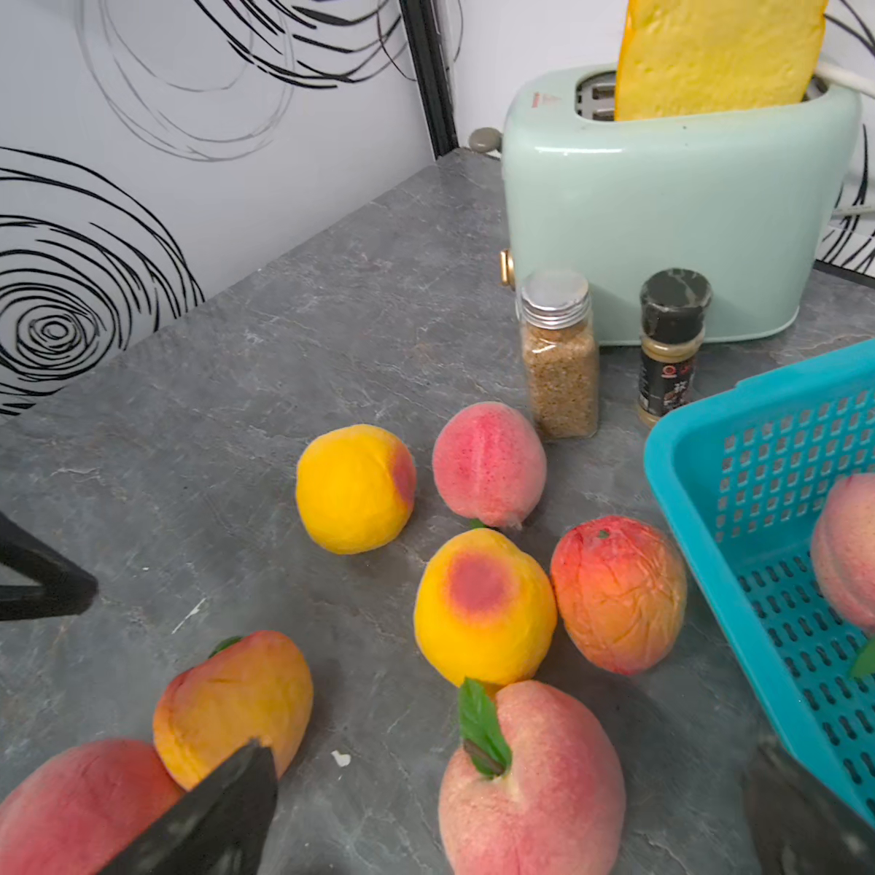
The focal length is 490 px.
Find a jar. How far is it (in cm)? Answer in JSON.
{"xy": [555, 299], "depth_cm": 28.9}
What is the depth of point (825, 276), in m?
0.439
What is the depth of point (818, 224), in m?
0.328
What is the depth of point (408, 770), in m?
0.259
